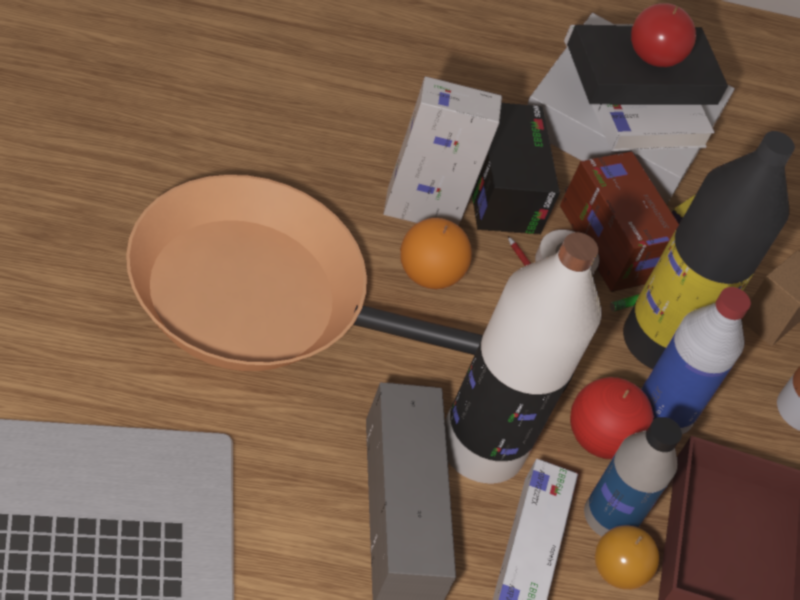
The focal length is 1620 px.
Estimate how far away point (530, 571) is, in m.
1.468
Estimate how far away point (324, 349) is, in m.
1.618
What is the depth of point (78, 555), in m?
1.407
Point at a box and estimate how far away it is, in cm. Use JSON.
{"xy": [409, 494], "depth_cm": 145.7}
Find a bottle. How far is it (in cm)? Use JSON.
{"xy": [634, 477], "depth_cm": 147.7}
